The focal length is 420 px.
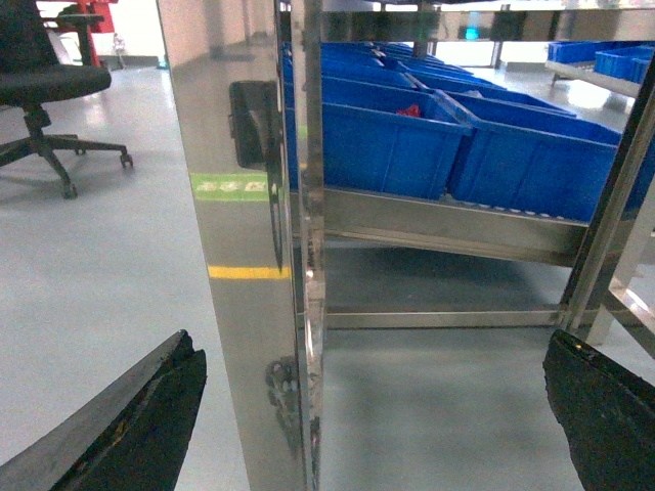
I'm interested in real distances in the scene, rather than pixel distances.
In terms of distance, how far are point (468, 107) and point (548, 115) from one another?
222mm

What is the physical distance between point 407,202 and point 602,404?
754 mm

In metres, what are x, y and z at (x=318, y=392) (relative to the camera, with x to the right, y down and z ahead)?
(-0.023, 0.188, 0.566)

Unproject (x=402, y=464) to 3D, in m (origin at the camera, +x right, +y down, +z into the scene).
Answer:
(0.112, 0.348, 0.679)

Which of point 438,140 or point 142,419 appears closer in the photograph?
point 142,419

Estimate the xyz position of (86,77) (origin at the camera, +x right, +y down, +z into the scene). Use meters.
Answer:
(-0.951, -0.686, 1.565)

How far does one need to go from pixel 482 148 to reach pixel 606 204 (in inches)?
9.99

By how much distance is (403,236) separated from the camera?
86.4cm

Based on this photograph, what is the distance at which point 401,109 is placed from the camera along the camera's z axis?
3.506 feet

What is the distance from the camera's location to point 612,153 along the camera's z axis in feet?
2.682

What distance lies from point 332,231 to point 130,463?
0.790 m

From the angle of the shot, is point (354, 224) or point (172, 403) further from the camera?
point (354, 224)

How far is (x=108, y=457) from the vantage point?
6.6 centimetres

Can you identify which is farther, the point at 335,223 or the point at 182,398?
the point at 335,223

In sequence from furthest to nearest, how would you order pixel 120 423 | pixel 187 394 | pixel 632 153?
pixel 632 153 > pixel 187 394 > pixel 120 423

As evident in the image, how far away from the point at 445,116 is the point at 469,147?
0.442 feet

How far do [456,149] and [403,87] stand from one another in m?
0.555

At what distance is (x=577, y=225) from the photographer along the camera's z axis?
856 millimetres

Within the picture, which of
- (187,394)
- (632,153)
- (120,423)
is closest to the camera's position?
(120,423)

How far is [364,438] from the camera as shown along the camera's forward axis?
720mm

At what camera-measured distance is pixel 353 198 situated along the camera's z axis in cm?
80.9

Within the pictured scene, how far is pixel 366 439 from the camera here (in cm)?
71.8

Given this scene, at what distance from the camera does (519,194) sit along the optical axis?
0.879 metres
